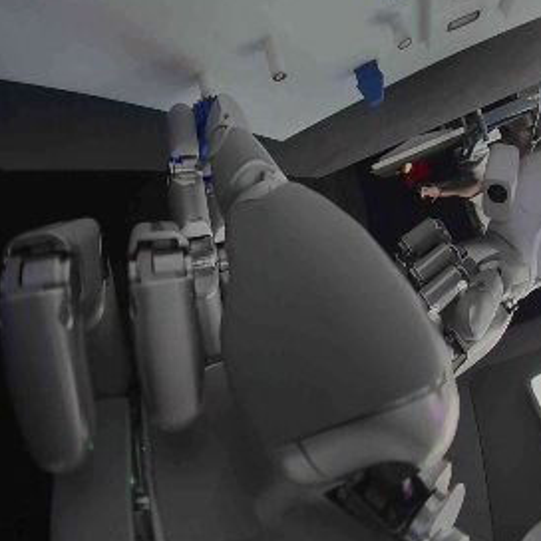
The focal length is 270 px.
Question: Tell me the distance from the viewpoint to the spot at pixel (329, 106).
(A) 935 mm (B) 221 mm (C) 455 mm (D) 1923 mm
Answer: B

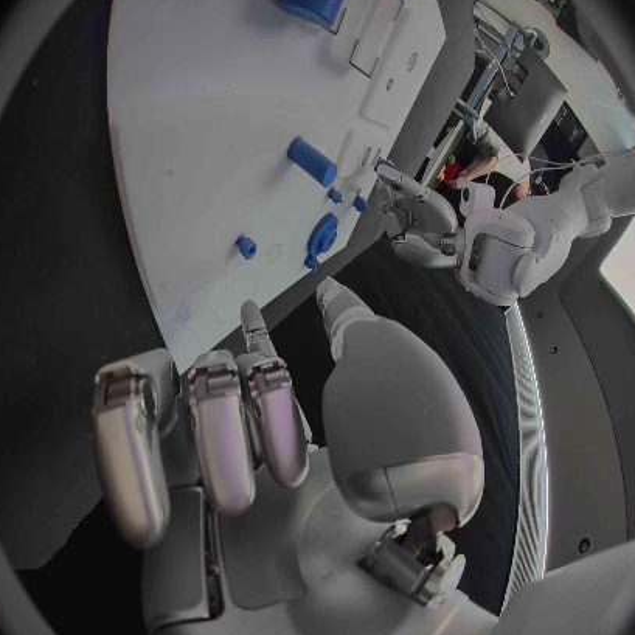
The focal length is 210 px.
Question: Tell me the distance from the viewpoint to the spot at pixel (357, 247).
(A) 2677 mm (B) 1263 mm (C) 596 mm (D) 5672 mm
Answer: C

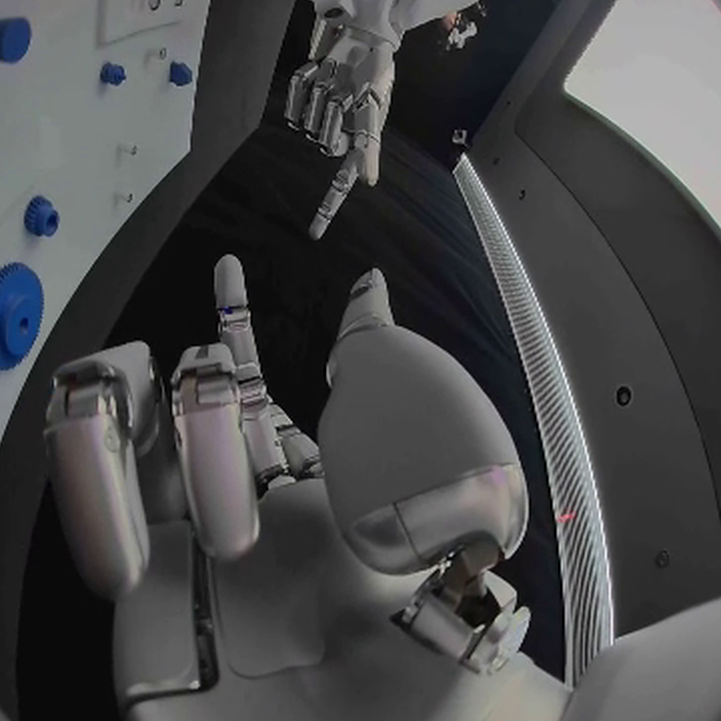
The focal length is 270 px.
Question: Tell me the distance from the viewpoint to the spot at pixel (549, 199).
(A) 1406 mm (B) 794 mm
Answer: A

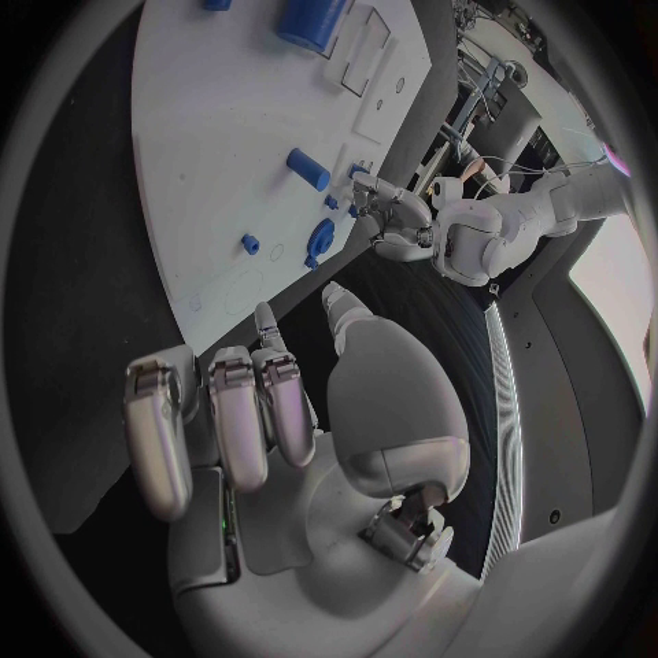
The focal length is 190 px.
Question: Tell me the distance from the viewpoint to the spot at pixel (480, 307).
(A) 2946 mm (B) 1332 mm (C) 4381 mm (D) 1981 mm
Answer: D

